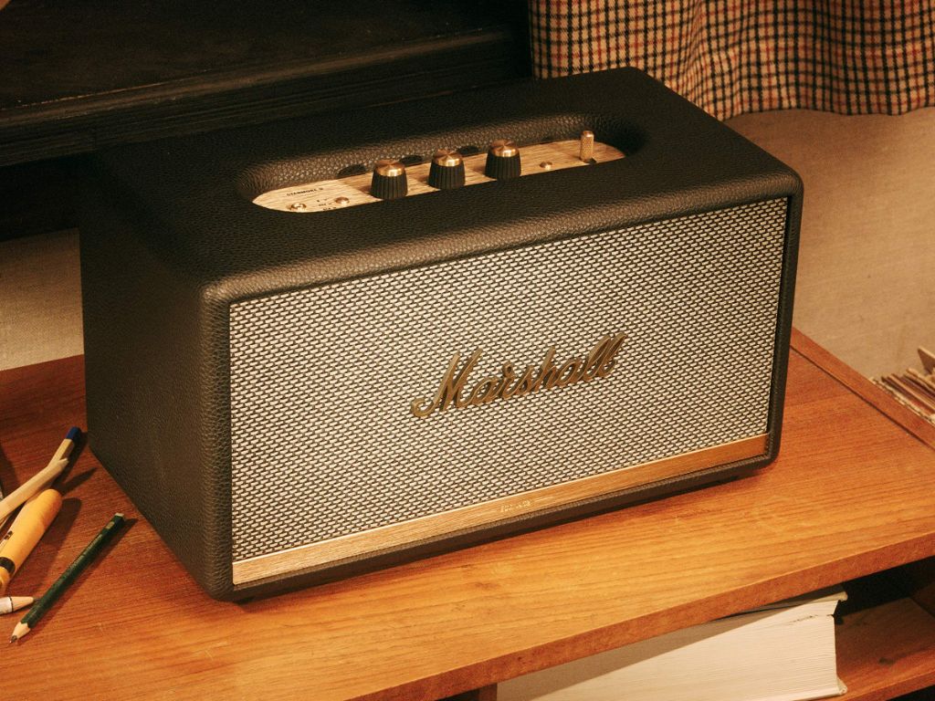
How much distance lies between the gold trim strip @ (x=492, y=512) and the gold control panel @ (x=422, y=177), point to point? No need to be exact. Say it as you would aloud. eight inches
how far away is the green pencil @ (x=68, y=578) from the camera in this shot
No need to be exact. Say it as you would aloud. forty-two inches
Work out how far the gold trim strip is from the camera's viewpoint. No need to be exact. Say it as you would aloud. forty-three inches
Could you estimate how far the black leather speaker cabinet is from the camera? No need to be exact. Say it as you would aloud. forty inches
